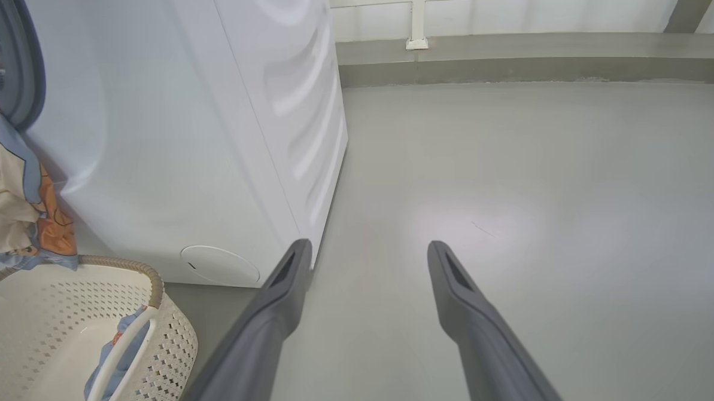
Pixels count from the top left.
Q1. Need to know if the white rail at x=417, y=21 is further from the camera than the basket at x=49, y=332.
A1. Yes.

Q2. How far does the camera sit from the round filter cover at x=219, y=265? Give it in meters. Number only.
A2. 0.392

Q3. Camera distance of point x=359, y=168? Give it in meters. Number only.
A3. 0.641

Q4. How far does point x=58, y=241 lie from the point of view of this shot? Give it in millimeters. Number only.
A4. 330

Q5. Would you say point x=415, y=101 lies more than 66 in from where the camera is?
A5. No.

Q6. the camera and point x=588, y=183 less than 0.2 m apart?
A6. No.

